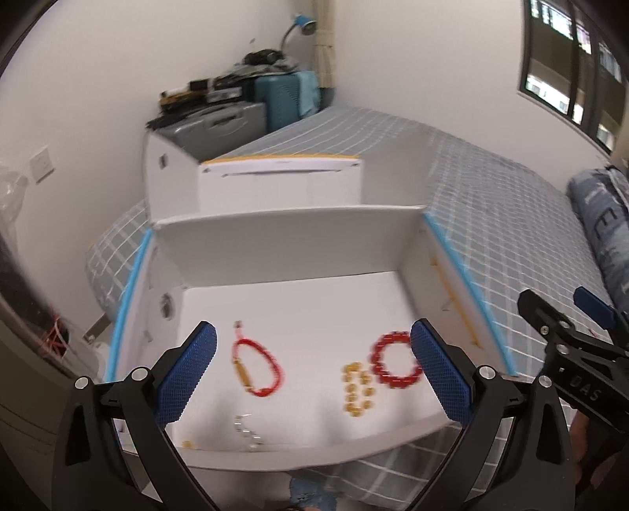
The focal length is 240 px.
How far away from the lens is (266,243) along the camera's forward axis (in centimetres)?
28.3

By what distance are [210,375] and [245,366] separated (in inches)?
1.74

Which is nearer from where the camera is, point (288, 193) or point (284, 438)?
point (284, 438)

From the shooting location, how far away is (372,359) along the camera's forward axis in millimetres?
263

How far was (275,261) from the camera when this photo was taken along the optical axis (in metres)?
0.308

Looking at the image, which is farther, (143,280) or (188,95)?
(188,95)

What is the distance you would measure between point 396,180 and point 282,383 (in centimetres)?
32.9

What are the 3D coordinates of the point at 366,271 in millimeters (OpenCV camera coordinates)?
(79, 20, 353)

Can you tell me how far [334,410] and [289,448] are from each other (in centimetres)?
6.5

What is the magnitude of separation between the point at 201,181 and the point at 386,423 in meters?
0.506

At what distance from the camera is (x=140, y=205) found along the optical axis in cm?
45.5

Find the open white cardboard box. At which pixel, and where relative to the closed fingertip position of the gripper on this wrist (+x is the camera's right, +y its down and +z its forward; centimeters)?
[291,240], offset (-2.5, -5.6, 15.6)

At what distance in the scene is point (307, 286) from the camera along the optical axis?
336 millimetres

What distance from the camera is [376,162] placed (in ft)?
1.396

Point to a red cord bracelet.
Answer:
[258,368]

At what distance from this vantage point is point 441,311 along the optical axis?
0.834 feet

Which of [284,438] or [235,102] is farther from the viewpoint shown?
[235,102]

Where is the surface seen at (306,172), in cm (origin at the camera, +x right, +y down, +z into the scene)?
(-1.2, -17.4, 47.1)

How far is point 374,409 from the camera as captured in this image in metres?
0.222
